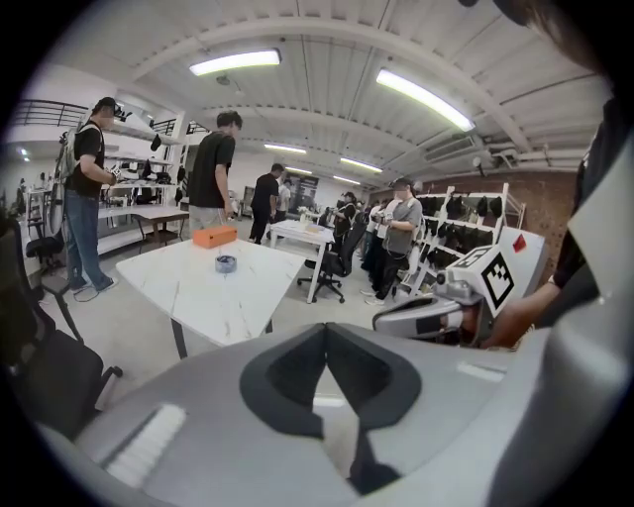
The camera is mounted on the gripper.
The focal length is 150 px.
> Judge whether point 399,286 lies more than 1 metre away from the camera.
yep
> Compute the depth of point 293,155 in camera coordinates.
approximately 4.56 metres
> Estimate the distance from the camera to point 310,249.
approximately 1.74 metres
